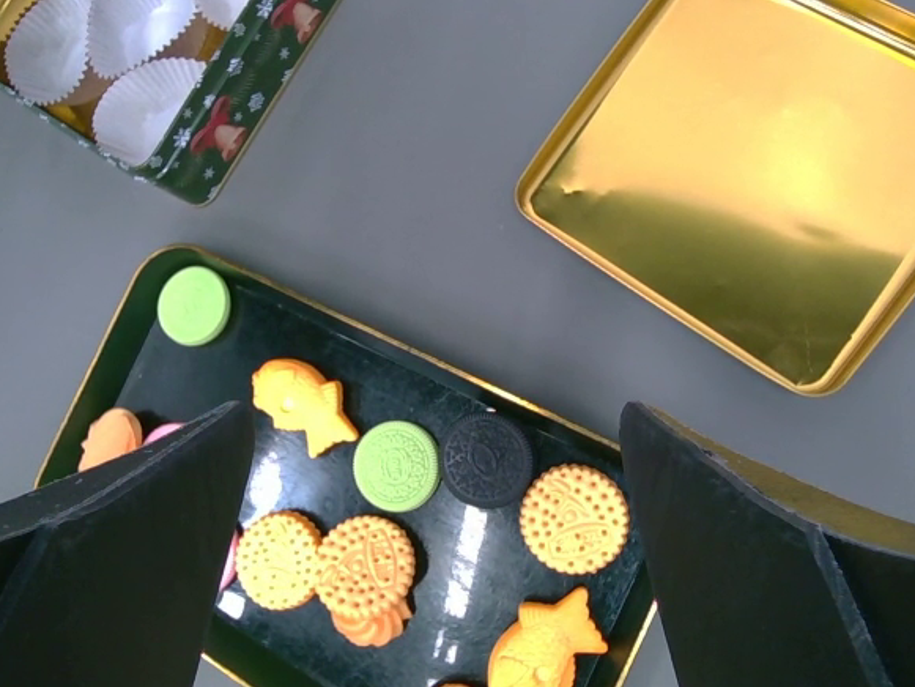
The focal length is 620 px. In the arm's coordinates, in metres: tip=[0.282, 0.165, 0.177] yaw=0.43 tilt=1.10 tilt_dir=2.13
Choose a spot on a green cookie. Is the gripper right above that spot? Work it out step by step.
Green cookie: at (396, 468)
Spot straight below the gripper: (513, 442)
Error right in the picture: about -0.059 m
Error up in the picture: about -0.013 m
Picture right, in the arm's axes = (cos(yaw), sin(yaw)) = (cos(0.43), sin(0.43)) = (0.909, 0.417)
Picture up, in the arm's axes = (-sin(yaw), cos(yaw)) = (-0.417, 0.909)
Move = error right * picture right + error up * picture up = -0.059 * (0.909, 0.417) + (-0.013) * (-0.417, 0.909) = (-0.048, -0.036) m
Target = tip + move = (0.282, 0.165) + (-0.048, -0.036) = (0.234, 0.129) m
Length of the move = sqrt((-0.048)^2 + (-0.036)^2) = 0.060 m
Lined up (within 0.02 m)? 0.060 >= 0.02, so no
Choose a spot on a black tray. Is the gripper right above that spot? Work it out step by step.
Black tray: at (476, 571)
Spot straight below the gripper: (513, 442)
Error right in the picture: about -0.020 m
Error up in the picture: about -0.061 m
Picture right, in the arm's axes = (cos(yaw), sin(yaw)) = (cos(0.43), sin(0.43)) = (0.909, 0.417)
Picture up, in the arm's axes = (-sin(yaw), cos(yaw)) = (-0.417, 0.909)
Move = error right * picture right + error up * picture up = -0.020 * (0.909, 0.417) + (-0.061) * (-0.417, 0.909) = (0.007, -0.064) m
Target = tip + move = (0.282, 0.165) + (0.007, -0.064) = (0.289, 0.101) m
Length of the move = sqrt(0.007^2 + (-0.064)^2) = 0.064 m
Lined up (within 0.02 m)? 0.064 >= 0.02, so no
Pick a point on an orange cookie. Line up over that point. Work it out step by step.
Orange cookie: at (574, 512)
Spot straight below the gripper: (513, 442)
Error right in the picture: about 0.027 m
Error up in the picture: about -0.032 m
Picture right, in the arm's axes = (cos(yaw), sin(yaw)) = (cos(0.43), sin(0.43)) = (0.909, 0.417)
Picture up, in the arm's axes = (-sin(yaw), cos(yaw)) = (-0.417, 0.909)
Move = error right * picture right + error up * picture up = 0.027 * (0.909, 0.417) + (-0.032) * (-0.417, 0.909) = (0.038, -0.018) m
Target = tip + move = (0.282, 0.165) + (0.038, -0.018) = (0.320, 0.147) m
Length of the move = sqrt(0.038^2 + (-0.018)^2) = 0.042 m
Already lined up (within 0.02 m)? 0.042 >= 0.02, so no
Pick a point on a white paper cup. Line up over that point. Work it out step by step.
White paper cup: at (49, 71)
Spot straight below the gripper: (513, 442)
Error right in the picture: about -0.272 m
Error up in the picture: about 0.219 m
Picture right, in the arm's axes = (cos(yaw), sin(yaw)) = (cos(0.43), sin(0.43)) = (0.909, 0.417)
Picture up, in the arm's axes = (-sin(yaw), cos(yaw)) = (-0.417, 0.909)
Move = error right * picture right + error up * picture up = -0.272 * (0.909, 0.417) + 0.219 * (-0.417, 0.909) = (-0.339, 0.086) m
Target = tip + move = (0.282, 0.165) + (-0.339, 0.086) = (-0.057, 0.251) m
Length of the move = sqrt((-0.339)^2 + 0.086^2) = 0.350 m
Already lined up (within 0.02 m)? 0.350 >= 0.02, so no
